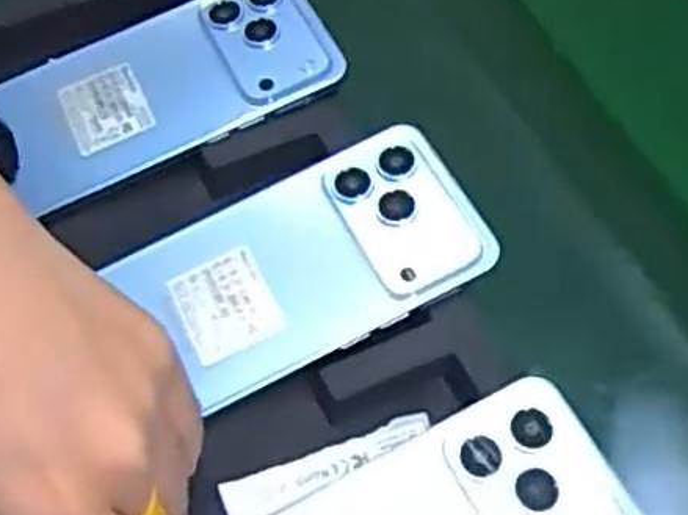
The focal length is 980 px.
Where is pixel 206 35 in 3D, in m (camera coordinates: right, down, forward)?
(-0.063, -0.102, 0.441)

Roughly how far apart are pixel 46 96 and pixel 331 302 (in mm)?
165

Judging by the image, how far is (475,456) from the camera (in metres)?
0.344

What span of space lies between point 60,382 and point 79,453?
0.062 ft

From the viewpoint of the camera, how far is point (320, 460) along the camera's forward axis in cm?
37.0

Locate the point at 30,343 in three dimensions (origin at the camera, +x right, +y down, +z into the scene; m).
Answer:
(-0.083, 0.023, 0.257)

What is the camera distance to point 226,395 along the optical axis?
0.363 metres

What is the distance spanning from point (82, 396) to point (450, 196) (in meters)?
0.187

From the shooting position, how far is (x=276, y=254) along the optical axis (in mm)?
390

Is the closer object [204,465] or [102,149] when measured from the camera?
[204,465]

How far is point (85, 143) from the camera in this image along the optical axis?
420 millimetres

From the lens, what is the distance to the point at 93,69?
1.427 ft

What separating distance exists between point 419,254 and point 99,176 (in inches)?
5.55

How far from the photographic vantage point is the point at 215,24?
44.2cm

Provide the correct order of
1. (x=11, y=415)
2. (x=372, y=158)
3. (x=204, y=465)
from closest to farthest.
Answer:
(x=11, y=415), (x=204, y=465), (x=372, y=158)

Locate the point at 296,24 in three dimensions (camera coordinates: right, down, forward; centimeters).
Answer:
(-2.1, -10.7, 44.2)

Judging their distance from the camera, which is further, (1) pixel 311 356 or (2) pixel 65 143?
(2) pixel 65 143

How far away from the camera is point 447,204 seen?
0.392m

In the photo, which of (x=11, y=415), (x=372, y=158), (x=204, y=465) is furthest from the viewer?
(x=372, y=158)

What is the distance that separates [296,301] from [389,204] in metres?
0.053

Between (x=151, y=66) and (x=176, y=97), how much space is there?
0.021 metres

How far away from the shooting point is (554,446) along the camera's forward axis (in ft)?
1.133

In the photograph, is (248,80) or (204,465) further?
(248,80)
